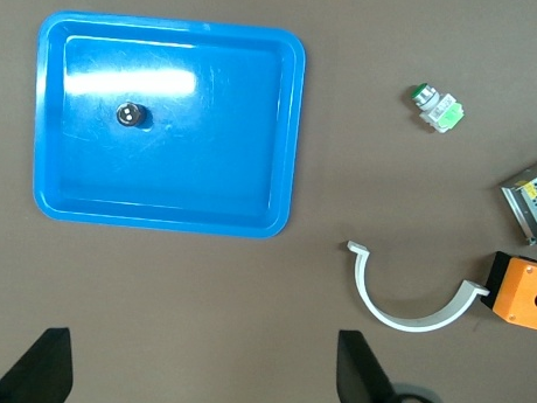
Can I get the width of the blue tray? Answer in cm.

About 32.8 centimetres.

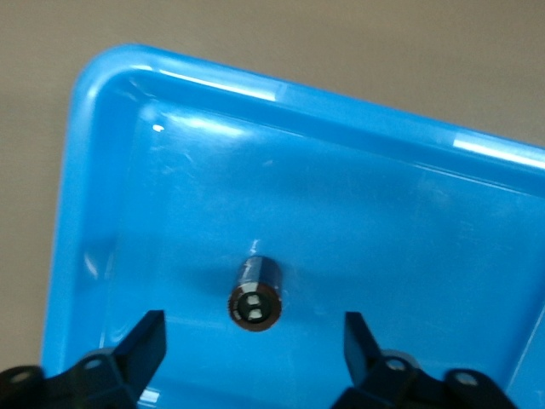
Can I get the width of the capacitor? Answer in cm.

About 2.7 centimetres.

